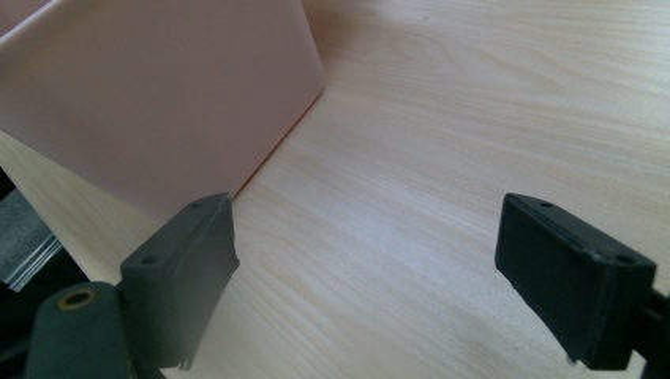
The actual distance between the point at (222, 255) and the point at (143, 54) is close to 4.0 inches.
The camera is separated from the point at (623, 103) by 7.3 inches.
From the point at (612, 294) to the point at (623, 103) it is 6.9 inches.
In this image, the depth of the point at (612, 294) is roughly 2.5 inches.
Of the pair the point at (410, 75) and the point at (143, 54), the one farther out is the point at (410, 75).
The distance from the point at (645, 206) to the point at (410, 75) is 6.0 inches.
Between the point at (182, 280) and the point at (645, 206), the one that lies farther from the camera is the point at (645, 206).
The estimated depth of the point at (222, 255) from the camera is 3.7 inches.
